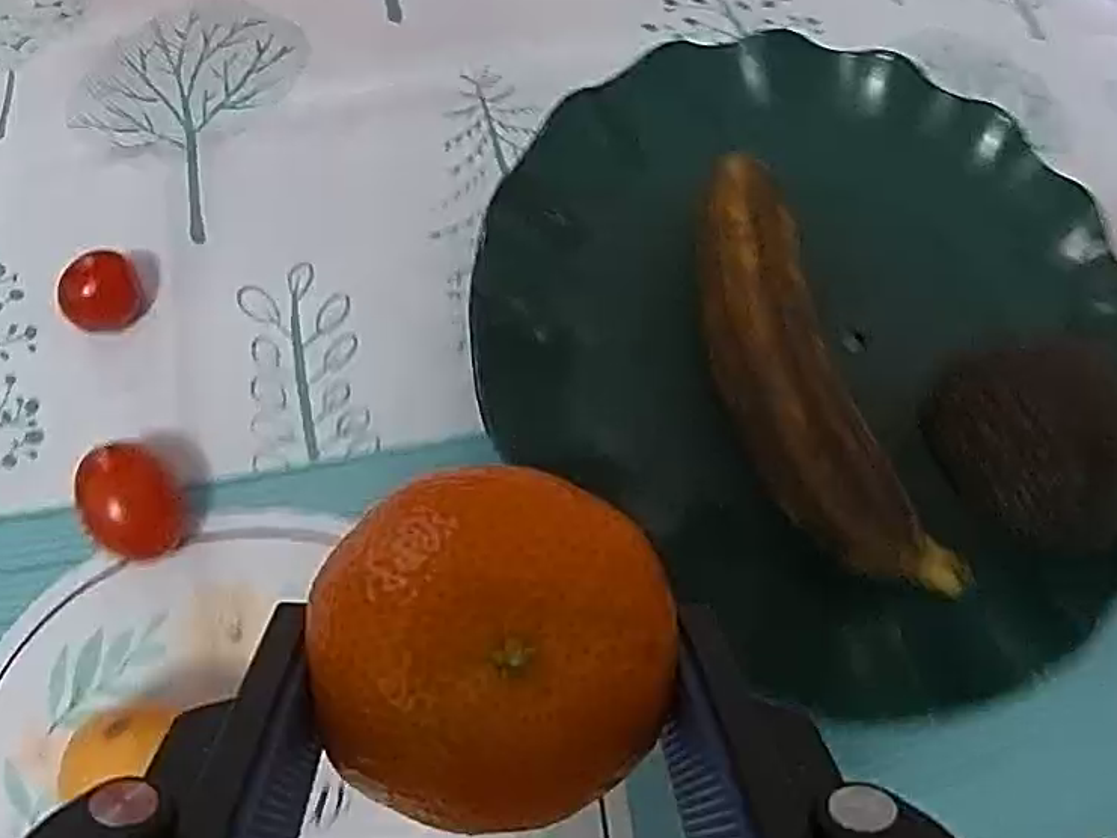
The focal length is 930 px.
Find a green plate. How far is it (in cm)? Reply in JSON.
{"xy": [939, 237], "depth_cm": 29.8}
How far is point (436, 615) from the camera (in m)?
0.095
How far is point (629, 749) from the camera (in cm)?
10.0
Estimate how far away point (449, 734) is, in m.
0.093
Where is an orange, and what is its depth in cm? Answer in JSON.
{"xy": [496, 617], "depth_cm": 9.5}
